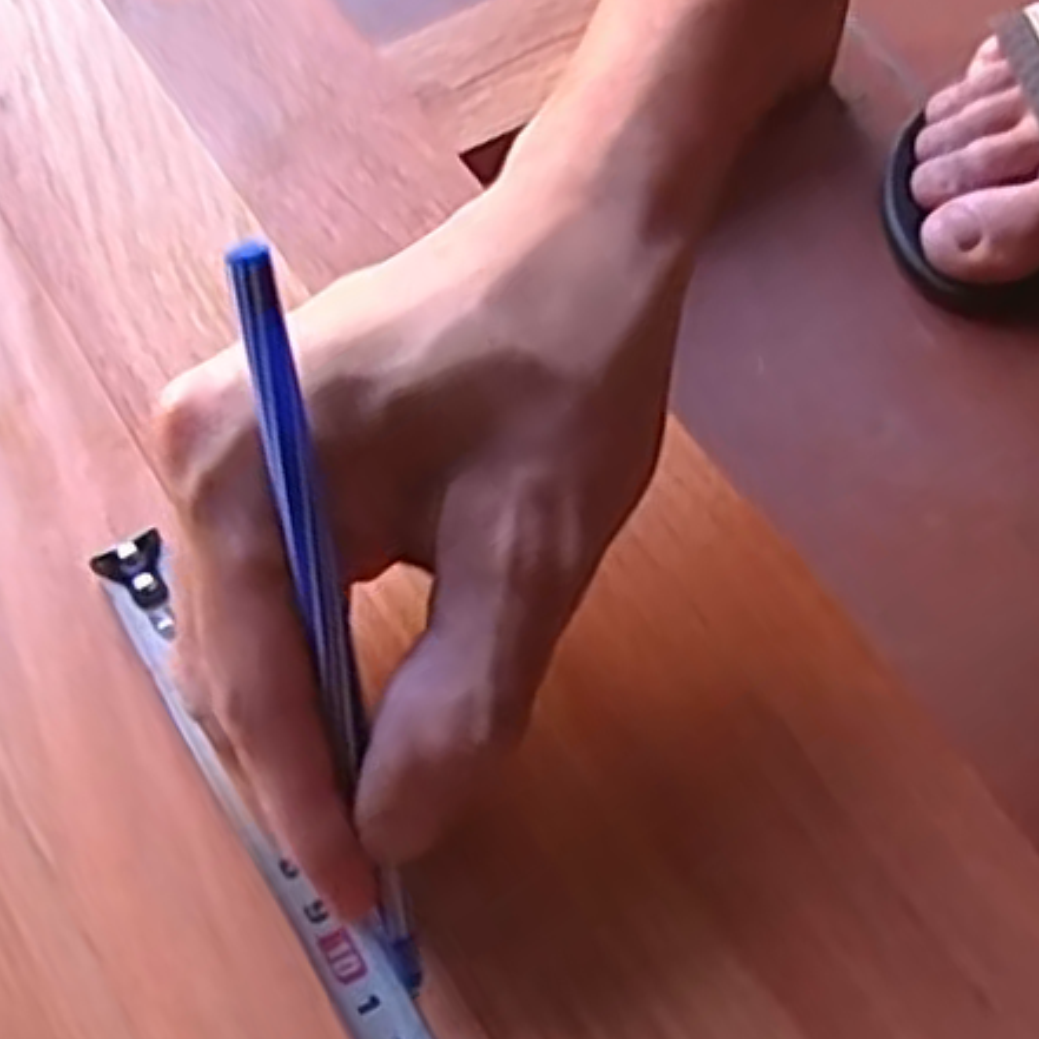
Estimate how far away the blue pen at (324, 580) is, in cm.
23.5
